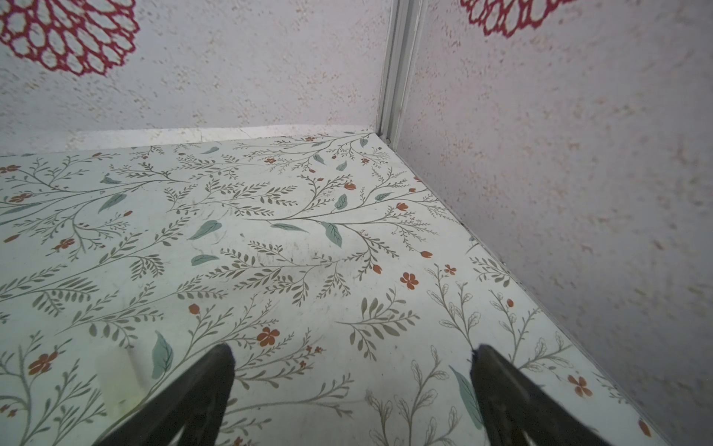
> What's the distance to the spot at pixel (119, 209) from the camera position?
I'd say 26.6 centimeters.
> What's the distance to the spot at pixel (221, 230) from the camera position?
I'd say 25.6 centimeters.
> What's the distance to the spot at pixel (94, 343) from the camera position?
I'd say 17.0 centimeters.
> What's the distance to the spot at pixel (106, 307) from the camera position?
I'd say 18.9 centimeters.
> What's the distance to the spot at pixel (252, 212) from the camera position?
I'd say 28.2 centimeters.
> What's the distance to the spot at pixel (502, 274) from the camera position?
I'd say 24.5 centimeters.
